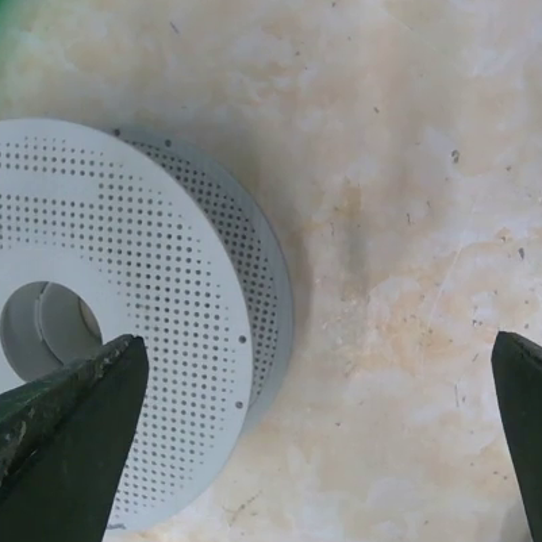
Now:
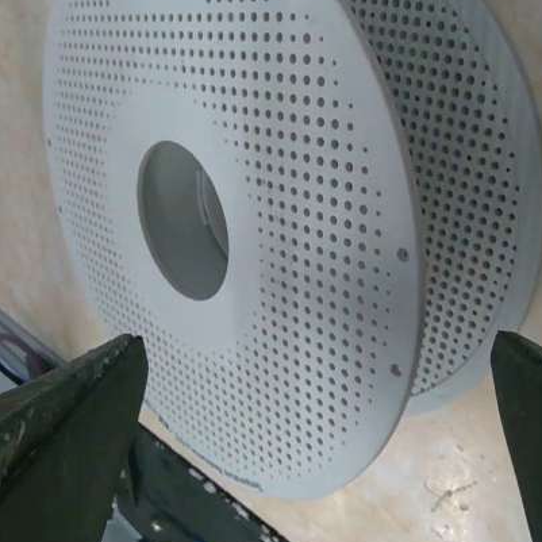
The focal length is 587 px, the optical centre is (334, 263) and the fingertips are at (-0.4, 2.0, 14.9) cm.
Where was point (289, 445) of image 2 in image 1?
[154, 480]
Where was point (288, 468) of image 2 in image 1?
[152, 499]
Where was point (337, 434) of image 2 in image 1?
[196, 458]
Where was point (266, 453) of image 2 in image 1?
[131, 494]
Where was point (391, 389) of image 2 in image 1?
[237, 417]
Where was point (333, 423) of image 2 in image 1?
[192, 452]
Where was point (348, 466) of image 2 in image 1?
[202, 482]
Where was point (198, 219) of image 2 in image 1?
[36, 337]
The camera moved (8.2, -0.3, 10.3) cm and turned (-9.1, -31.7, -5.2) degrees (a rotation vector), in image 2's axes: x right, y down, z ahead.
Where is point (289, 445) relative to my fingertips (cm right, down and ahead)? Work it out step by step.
Same point in image 1: (154, 480)
Lens distortion: small
Corrected for the turn = (154, 480) rotated by (9.1, 31.7, 5.2) degrees = (474, 373)
Disparity in x = 474 − 289 = 185 px
Pixels from centre = 474 − 334 = 140 px
Depth = (focal length × move right − pixels from centre × move ahead) / disparity = (587 × 8.2 − 140 × 10.3) / 185 = (4813.4 − 1442) / 185 = 3371.4 / 185 = 18.2 cm
Right of the camera = (x − centre x) × depth / focal length = (289 − 334) × 18.2 / 587 = -1.4 cm
Down from the camera = (y − centre y) × depth / focal length = (445 − 263) × 18.2 / 587 = 5.6 cm
Offset = (right, down, depth) − fingertips = (-1.4, 5.6, 18.2) − (-0.4, 2.0, 14.9) = (-1.0, 3.6, 3.3) cm
Would closing now pinch that exact spot? no
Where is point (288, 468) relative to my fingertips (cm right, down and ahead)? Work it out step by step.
Same point in image 1: (152, 499)
Lens distortion: small
Corrected for the turn = (152, 499) rotated by (9.1, 31.7, 5.2) degrees = (471, 389)
Disparity in x = 471 − 288 = 183 px
Pixels from centre = 471 − 334 = 137 px
Depth = (focal length × move right − pixels from centre × move ahead) / disparity = (587 × 8.2 − 137 × 10.3) / 183 = (4813.4 − 1411.1) / 183 = 3402.3 / 183 = 18.6 cm
Right of the camera = (x − centre x) × depth / focal length = (288 − 334) × 18.6 / 587 = -1.5 cm
Down from the camera = (y − centre y) × depth / focal length = (468 − 263) × 18.6 / 587 = 6.5 cm
Offset = (right, down, depth) − fingertips = (-1.5, 6.5, 18.6) − (-0.4, 2.0, 14.9) = (-1.1, 4.5, 3.7) cm
Would closing now pinch that exact spot? no
